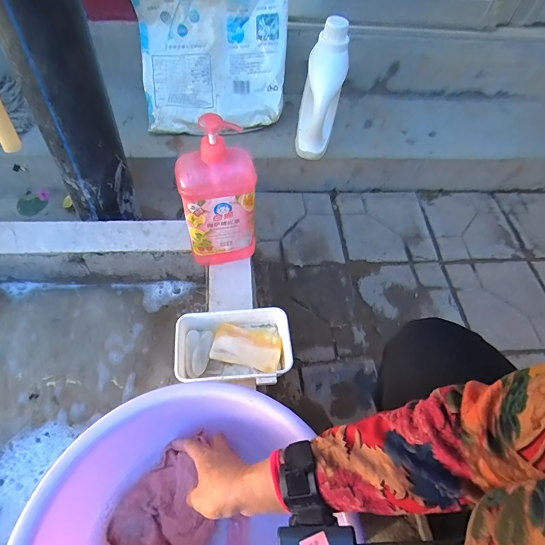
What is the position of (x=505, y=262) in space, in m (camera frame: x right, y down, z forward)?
(0.615, -0.026, 0.950)

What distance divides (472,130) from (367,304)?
2.376ft

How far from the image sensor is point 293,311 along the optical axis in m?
0.786

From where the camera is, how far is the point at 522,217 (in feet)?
3.493

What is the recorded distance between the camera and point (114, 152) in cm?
67.7

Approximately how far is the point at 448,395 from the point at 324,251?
61.0cm

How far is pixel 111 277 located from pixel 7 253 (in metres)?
0.187

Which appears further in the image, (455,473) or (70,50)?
(70,50)

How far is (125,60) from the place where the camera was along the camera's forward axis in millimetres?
872

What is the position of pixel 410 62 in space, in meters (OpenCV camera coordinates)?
(0.382, -0.582, 0.996)

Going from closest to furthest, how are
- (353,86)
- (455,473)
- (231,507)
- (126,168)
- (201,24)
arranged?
1. (455,473)
2. (231,507)
3. (126,168)
4. (201,24)
5. (353,86)

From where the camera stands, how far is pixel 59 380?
2.187 feet

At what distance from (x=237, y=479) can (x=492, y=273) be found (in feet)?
2.771

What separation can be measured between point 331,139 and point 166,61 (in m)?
0.438

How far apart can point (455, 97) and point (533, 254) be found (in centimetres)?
52.8

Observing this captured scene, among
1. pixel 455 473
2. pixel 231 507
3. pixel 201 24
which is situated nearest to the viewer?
pixel 455 473

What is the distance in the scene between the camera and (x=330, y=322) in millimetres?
778

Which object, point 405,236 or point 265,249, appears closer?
point 265,249

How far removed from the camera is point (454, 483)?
29.2 cm

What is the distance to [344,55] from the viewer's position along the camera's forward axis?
0.748 m

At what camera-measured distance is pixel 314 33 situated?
0.881 meters

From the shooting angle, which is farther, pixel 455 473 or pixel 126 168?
pixel 126 168

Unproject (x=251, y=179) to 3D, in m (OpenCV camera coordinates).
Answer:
(-0.032, -0.140, 0.539)
